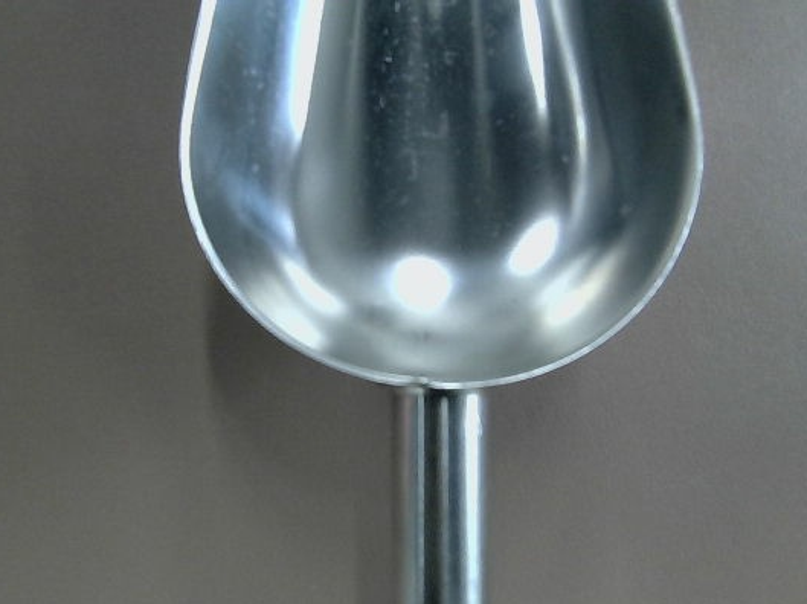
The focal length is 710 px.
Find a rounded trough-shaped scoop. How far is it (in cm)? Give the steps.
Location: (440, 191)
Edges: (185, 193), (696, 193)
Size in the image = 696 - 185 = 511 px
True size ≈ 10.9 cm
Depth = focal length * true size / size in the image = 710 * 10.9 / 511 = 15.1 cm
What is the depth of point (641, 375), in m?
0.19
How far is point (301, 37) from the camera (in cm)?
16.0
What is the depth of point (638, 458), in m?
0.19
